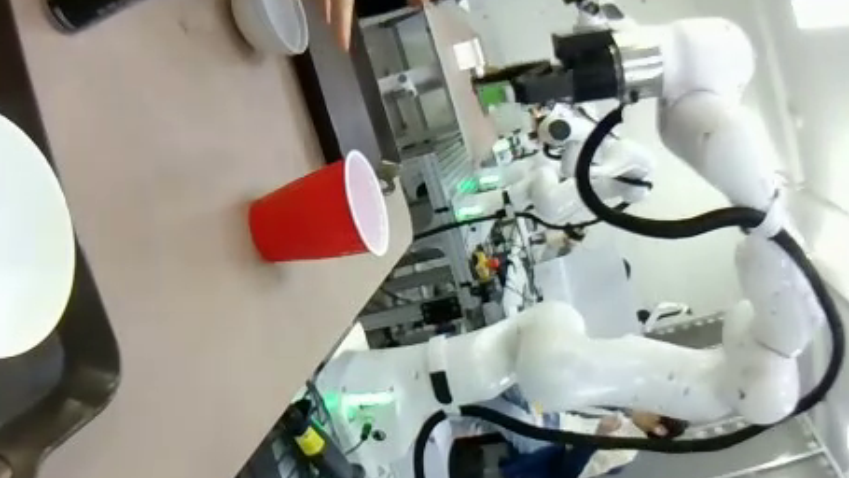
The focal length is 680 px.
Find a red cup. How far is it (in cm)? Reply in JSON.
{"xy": [329, 215], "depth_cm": 59.4}
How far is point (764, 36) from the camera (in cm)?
344.0
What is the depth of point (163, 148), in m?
0.532
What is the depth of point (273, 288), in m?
0.666
